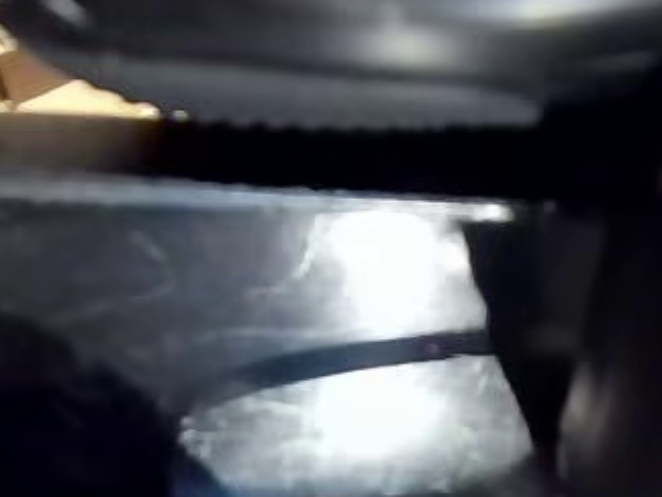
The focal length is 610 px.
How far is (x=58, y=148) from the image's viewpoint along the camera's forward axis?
0.270 ft

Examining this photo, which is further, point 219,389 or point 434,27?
point 219,389

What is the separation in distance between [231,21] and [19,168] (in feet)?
0.151

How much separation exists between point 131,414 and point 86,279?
2.7cm

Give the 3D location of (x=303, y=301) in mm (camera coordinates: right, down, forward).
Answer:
(-5, 10, 119)

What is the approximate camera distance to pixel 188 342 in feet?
0.389

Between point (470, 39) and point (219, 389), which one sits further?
point (219, 389)

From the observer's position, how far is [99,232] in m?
0.098

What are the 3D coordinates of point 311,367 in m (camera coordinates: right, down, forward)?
(-0.004, 0.024, 0.125)

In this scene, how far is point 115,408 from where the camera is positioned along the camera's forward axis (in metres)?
0.113

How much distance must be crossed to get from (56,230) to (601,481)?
8.1 centimetres

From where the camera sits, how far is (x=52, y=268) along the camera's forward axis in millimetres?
100

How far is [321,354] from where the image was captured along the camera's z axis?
0.406ft

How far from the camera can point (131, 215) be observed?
0.100m

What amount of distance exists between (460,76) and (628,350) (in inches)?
1.14

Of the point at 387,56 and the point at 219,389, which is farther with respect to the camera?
the point at 219,389

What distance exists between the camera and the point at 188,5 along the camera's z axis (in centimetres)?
4.9

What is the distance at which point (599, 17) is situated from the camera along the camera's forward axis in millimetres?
42

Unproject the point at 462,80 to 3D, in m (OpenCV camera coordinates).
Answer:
(0.010, -0.013, 0.048)

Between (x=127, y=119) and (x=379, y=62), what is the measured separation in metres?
0.044
